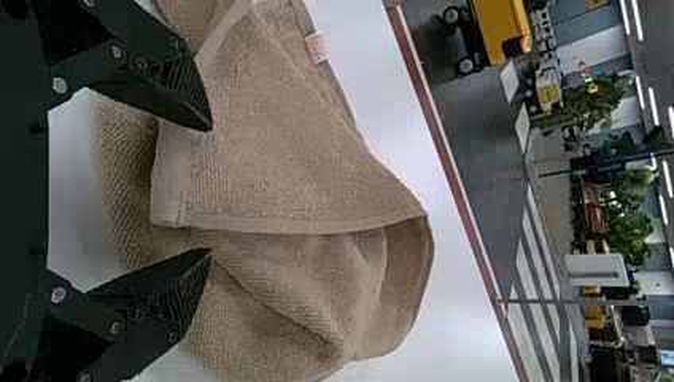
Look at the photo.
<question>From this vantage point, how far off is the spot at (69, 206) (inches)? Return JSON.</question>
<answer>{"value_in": 8.4}</answer>
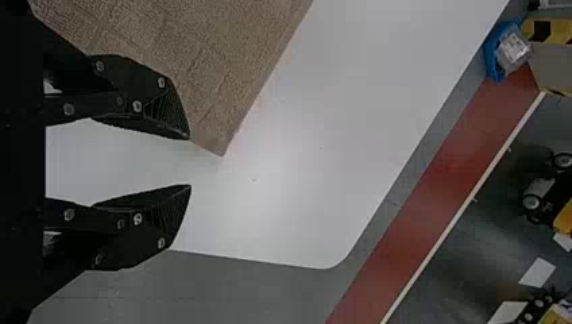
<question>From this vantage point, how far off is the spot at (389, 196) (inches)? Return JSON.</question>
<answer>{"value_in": 75.2}</answer>
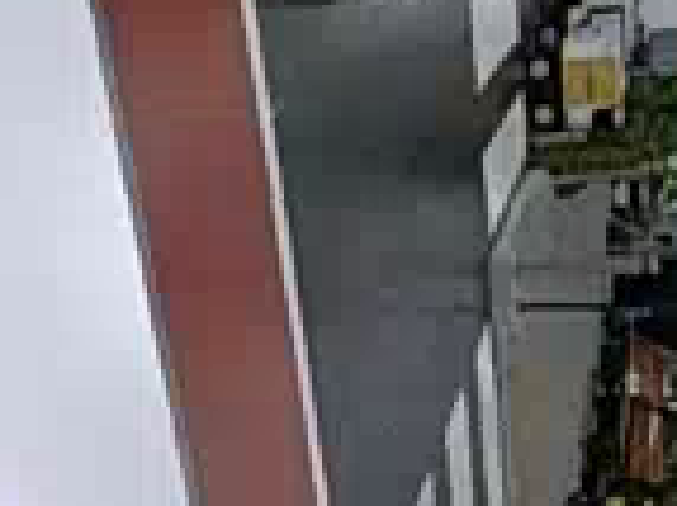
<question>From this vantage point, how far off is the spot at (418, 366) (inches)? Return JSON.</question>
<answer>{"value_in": 205.2}</answer>
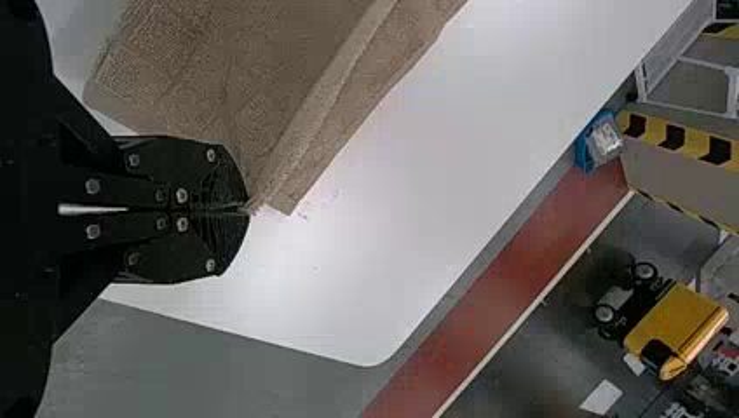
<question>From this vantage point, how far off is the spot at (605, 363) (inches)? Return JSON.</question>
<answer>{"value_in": 195.9}</answer>
